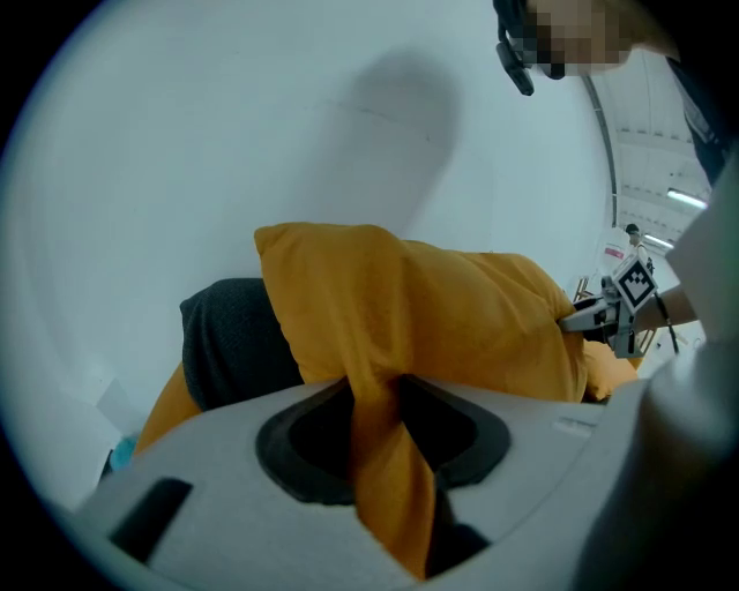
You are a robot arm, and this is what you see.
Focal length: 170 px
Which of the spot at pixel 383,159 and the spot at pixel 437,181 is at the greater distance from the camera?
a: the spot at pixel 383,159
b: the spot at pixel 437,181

b: the spot at pixel 437,181

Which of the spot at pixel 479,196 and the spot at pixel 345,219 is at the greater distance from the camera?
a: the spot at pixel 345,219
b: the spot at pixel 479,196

b: the spot at pixel 479,196

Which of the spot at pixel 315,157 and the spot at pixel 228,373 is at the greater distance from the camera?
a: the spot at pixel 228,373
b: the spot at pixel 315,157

b: the spot at pixel 315,157

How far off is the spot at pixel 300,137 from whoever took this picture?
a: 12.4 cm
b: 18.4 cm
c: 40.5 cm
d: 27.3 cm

b: 18.4 cm

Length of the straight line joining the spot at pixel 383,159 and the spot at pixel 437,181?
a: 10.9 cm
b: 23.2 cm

a: 10.9 cm

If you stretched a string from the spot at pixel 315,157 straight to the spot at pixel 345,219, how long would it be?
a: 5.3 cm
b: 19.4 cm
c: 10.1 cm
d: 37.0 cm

c: 10.1 cm

